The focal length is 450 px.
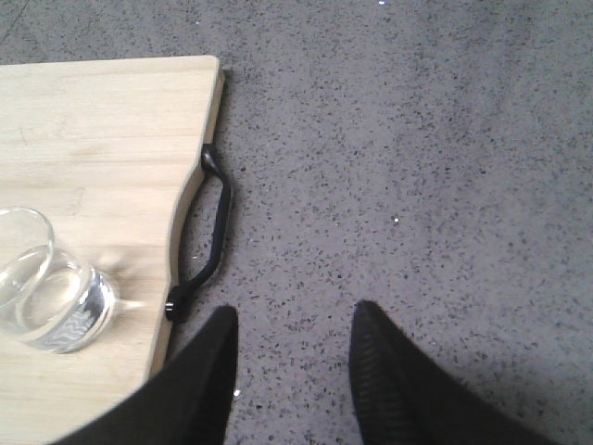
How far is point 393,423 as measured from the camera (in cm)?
8.2

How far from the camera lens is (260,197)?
27.7 centimetres

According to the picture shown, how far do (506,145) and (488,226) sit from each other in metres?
0.062

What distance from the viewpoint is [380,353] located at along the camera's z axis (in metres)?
0.090

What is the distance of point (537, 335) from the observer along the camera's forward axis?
21.6 cm

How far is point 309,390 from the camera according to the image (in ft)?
0.699

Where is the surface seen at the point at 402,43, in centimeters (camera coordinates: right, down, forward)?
(7.7, -12.7, 34.3)

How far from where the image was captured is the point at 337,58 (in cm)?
34.2

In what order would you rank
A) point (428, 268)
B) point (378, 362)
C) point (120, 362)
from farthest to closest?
point (428, 268) → point (120, 362) → point (378, 362)

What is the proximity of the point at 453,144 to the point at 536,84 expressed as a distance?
78 mm

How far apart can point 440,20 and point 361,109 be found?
0.111m

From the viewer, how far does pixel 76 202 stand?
0.270 metres

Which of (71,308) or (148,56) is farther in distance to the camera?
(148,56)

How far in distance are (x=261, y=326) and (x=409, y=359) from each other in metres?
0.154

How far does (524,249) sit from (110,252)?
0.221 metres

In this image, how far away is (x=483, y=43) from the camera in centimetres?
33.4

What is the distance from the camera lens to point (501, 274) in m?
0.234

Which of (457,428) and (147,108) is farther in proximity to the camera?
(147,108)

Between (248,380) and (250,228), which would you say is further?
(250,228)

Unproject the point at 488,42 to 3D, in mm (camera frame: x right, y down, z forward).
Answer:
(137, -124, 334)

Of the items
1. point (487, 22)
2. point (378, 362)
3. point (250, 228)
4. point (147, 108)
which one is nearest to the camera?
point (378, 362)

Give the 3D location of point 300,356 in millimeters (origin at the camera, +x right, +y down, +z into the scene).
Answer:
(0, 70, 222)

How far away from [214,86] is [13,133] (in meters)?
0.139
